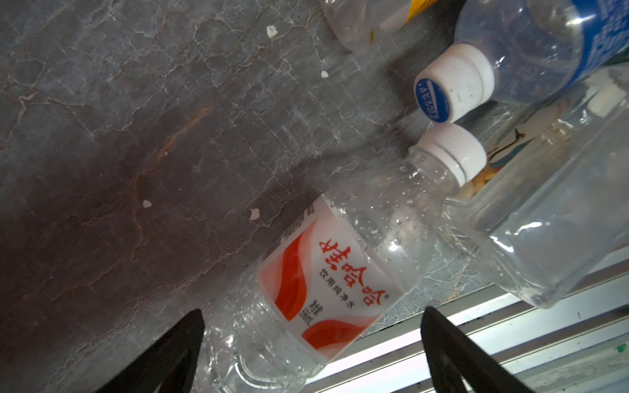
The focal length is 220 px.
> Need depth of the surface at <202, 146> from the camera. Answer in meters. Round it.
0.16 m
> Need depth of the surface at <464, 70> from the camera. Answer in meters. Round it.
0.10 m
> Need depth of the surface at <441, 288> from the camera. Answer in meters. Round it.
0.16 m
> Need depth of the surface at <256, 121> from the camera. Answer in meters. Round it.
0.15 m
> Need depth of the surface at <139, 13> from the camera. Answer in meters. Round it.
0.15 m
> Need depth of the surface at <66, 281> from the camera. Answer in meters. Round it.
0.17 m
